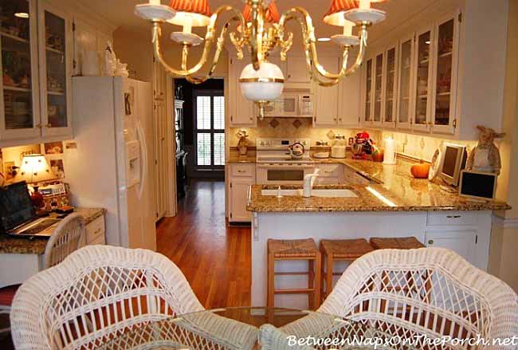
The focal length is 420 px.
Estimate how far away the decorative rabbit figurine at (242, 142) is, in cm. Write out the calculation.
Opposite edges: (243, 129), (242, 155)
Real size ~ 37.7 cm
Size in the image = sqrt((243 - 242)**2 + (155 - 129)**2) = 26 px
Depth = focal length * real size / size in the image = 420 * 37.7 / 26 = 609.0 cm
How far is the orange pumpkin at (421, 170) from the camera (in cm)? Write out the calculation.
Opposite edges: (410, 170), (429, 169)
Real size ~ 19.6 cm
Size in the image = sqrt((429 - 410)**2 + (170 - 169)**2) = 19 px
Depth = focal length * real size / size in the image = 420 * 19.6 / 19 = 433.3 cm
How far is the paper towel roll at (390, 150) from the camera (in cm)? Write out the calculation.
Opposite edges: (390, 136), (389, 164)
Real size ~ 34.5 cm
Size in the image = sqrt((390 - 389)**2 + (164 - 136)**2) = 28 px
Depth = focal length * real size / size in the image = 420 * 34.5 / 28 = 517.5 cm
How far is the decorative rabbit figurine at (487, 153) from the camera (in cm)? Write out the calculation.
Opposite edges: (490, 127), (482, 172)
Real size ~ 34.2 cm
Size in the image = sqrt((490 - 482)**2 + (172 - 127)**2) = 46 px
Depth = focal length * real size / size in the image = 420 * 34.2 / 46 = 312.3 cm
